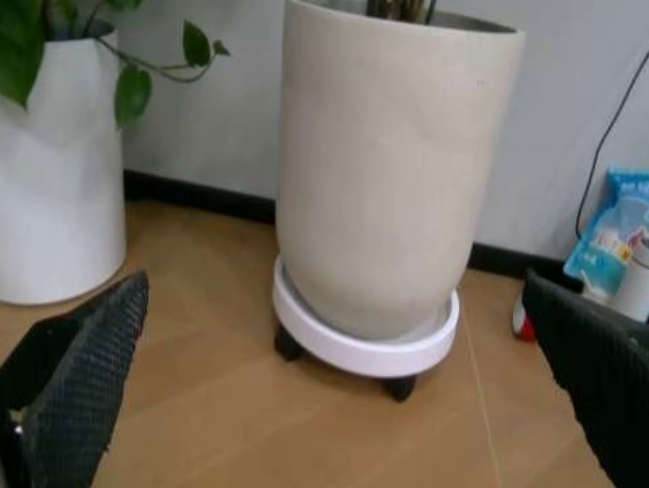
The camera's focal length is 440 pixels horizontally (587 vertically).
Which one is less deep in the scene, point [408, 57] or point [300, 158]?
point [408, 57]

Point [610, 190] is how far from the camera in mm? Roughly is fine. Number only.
1146

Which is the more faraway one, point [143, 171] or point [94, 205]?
point [143, 171]

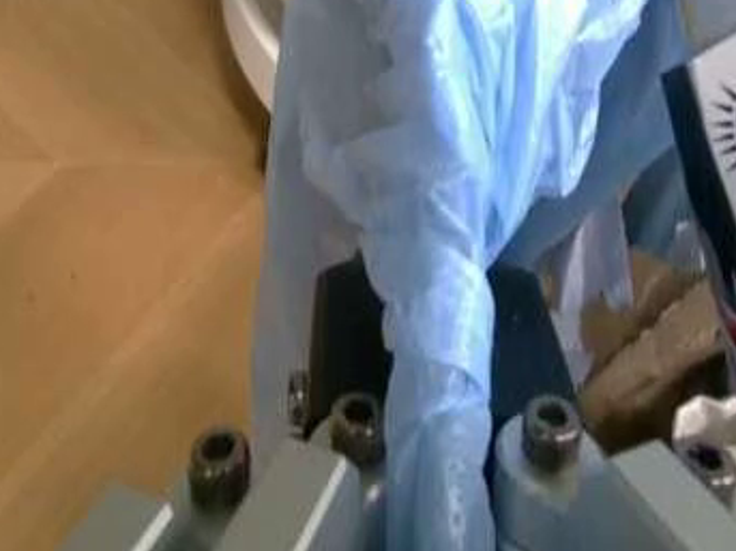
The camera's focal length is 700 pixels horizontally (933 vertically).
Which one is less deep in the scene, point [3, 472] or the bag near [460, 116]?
bag near [460, 116]

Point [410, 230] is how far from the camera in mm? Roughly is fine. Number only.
96

